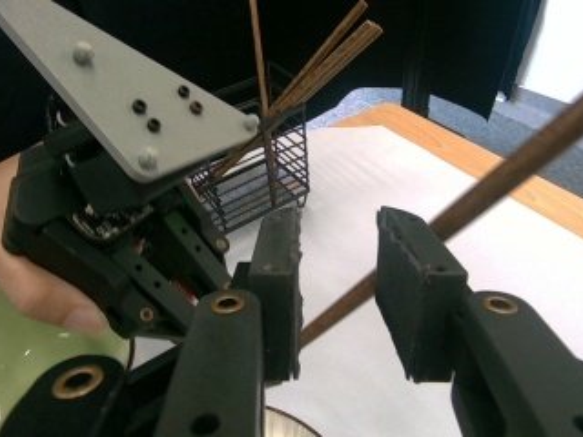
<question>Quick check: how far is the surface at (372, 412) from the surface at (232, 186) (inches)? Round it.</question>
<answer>about 11 in</answer>
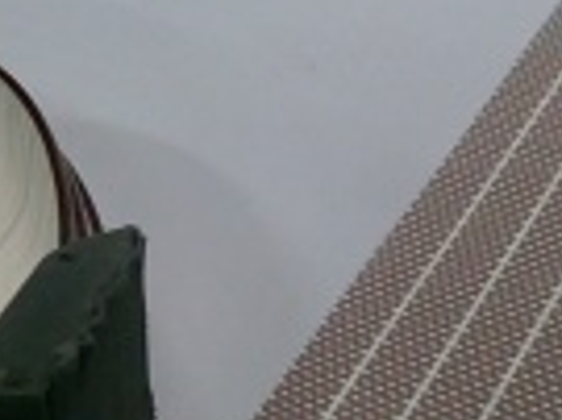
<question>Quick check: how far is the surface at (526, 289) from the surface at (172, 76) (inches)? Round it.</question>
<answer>about 5 in</answer>
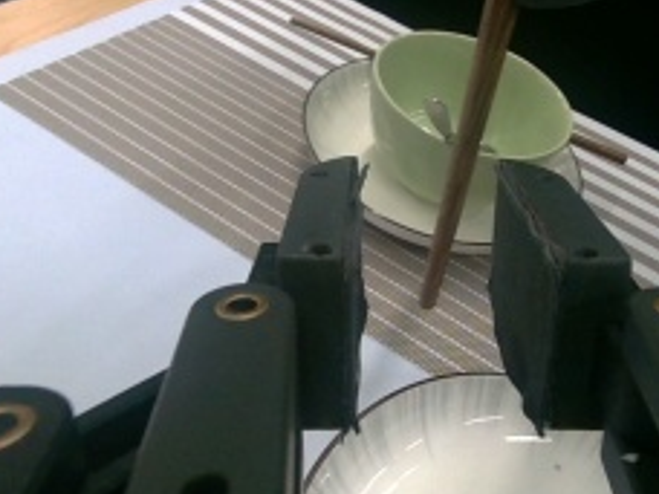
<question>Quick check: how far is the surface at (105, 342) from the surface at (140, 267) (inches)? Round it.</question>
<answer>about 2 in</answer>
